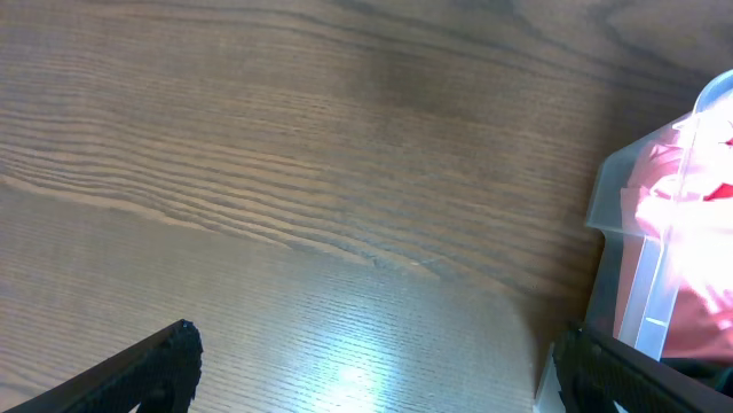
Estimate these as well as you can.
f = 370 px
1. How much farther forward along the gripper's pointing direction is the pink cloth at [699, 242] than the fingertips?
116 mm
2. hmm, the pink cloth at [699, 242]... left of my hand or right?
right
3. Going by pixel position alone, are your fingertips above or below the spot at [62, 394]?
above
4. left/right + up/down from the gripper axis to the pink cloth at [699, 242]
right 196 mm, down 42 mm
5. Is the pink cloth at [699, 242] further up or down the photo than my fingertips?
up
